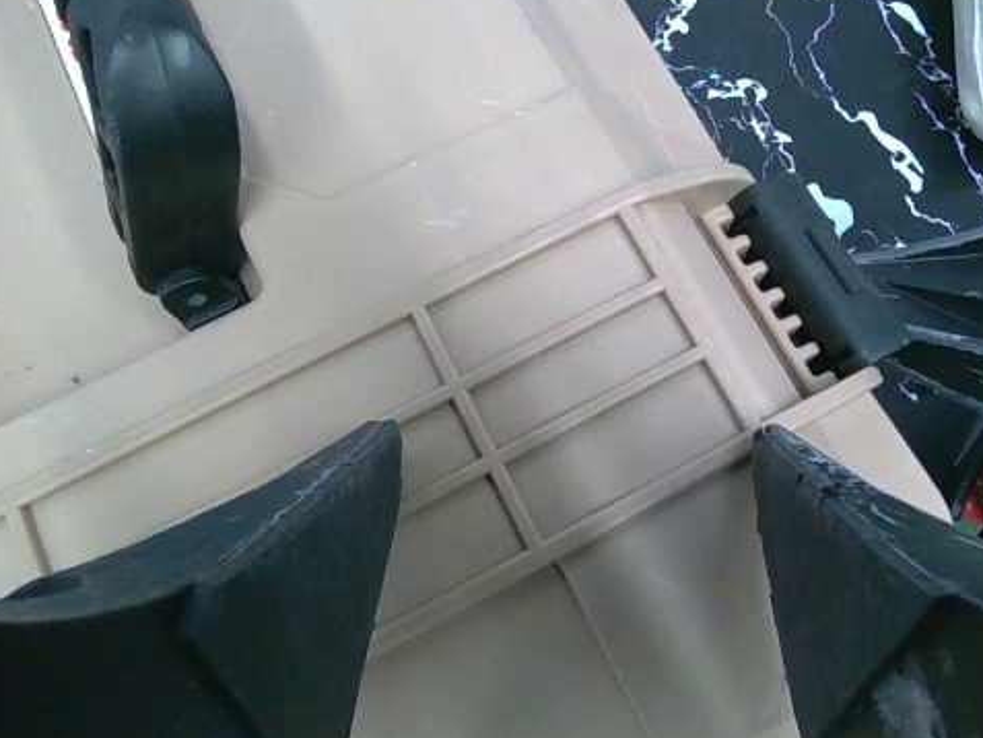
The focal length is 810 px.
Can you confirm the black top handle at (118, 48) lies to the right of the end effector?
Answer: no
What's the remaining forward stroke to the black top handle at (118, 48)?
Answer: 44 millimeters
